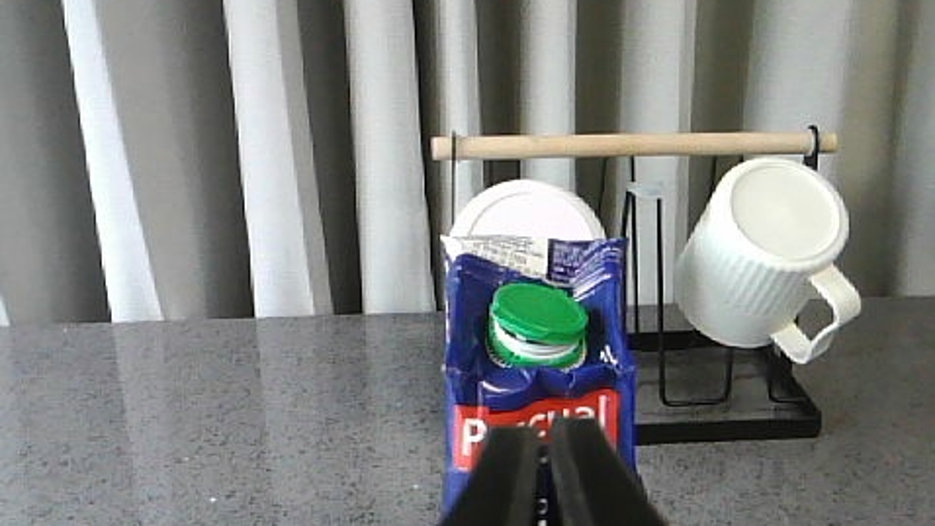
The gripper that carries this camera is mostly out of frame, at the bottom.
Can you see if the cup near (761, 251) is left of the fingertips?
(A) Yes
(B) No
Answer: (B)
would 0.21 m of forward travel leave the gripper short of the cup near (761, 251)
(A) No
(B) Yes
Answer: (B)
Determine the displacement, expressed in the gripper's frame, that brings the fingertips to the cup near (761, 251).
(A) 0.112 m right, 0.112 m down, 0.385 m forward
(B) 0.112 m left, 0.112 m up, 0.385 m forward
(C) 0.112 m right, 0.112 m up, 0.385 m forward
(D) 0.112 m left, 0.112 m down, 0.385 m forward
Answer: (A)
